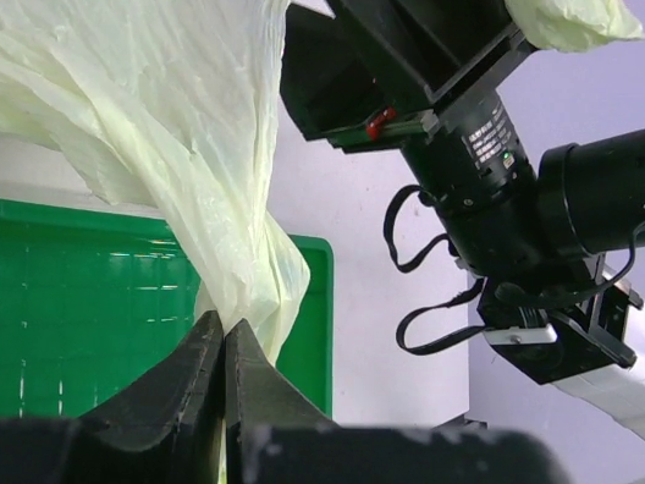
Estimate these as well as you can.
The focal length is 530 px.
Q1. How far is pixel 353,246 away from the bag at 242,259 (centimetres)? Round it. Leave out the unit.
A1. 52

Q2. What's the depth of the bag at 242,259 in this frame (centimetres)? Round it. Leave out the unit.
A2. 14

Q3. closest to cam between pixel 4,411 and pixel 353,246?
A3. pixel 4,411

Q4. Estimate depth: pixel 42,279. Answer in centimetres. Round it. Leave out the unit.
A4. 33

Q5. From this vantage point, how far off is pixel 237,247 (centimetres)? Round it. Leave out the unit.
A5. 14

